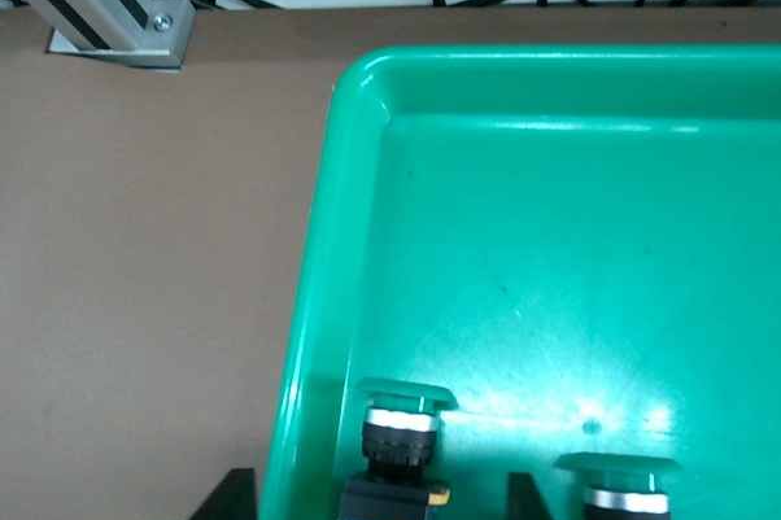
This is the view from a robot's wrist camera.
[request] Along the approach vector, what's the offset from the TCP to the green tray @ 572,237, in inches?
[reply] 3.0 inches from the fingertips.
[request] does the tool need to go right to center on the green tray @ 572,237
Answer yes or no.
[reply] Yes
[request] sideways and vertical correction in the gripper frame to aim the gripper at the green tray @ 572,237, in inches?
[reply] Move the gripper 3.2 inches to the right and 3.3 inches up.
